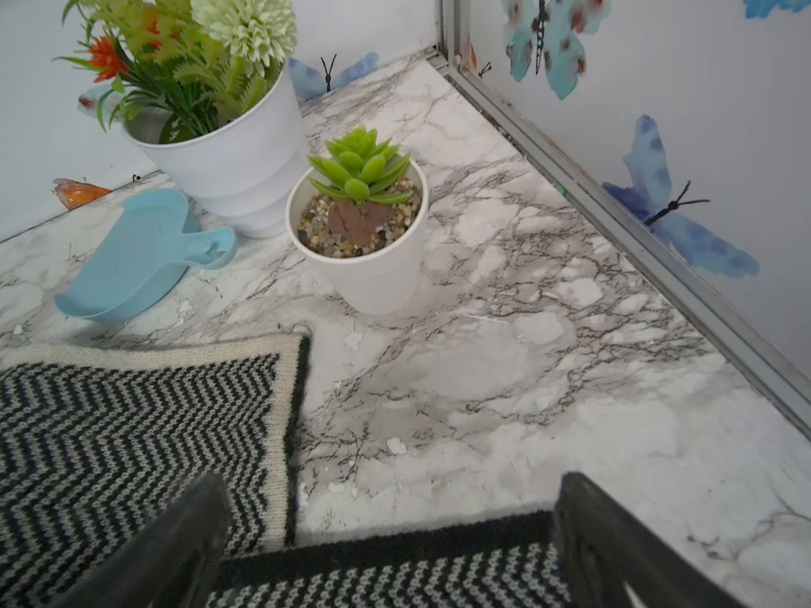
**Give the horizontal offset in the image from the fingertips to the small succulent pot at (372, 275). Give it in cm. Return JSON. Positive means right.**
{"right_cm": -0.8}

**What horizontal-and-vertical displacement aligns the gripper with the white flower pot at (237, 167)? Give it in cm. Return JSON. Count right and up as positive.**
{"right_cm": -11.0, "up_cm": 5.9}

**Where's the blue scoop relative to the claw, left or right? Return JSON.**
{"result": "left"}

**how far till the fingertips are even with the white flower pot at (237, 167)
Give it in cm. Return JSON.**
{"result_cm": 20.2}

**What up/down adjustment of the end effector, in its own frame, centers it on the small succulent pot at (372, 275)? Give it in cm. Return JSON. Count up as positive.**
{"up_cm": 0.9}

